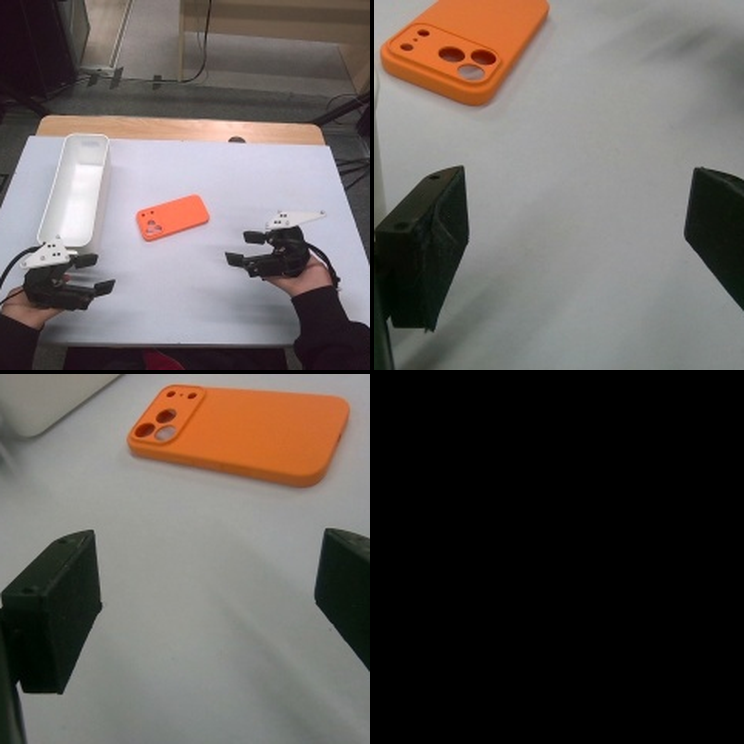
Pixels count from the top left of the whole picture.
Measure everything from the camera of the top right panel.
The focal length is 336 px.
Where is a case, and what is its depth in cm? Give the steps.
Position in the image: (468, 42)
Opposite edges: (381, 52), (521, 52)
Size in pixels = 521 − 381 = 140 px
Real size ≈ 9.2 cm
Depth = focal length × real size ÷ size in pixels = 336 × 9.2 ÷ 140 = 22.1 cm
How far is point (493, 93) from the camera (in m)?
0.218
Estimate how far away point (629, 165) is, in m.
0.215
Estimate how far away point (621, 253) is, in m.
0.175
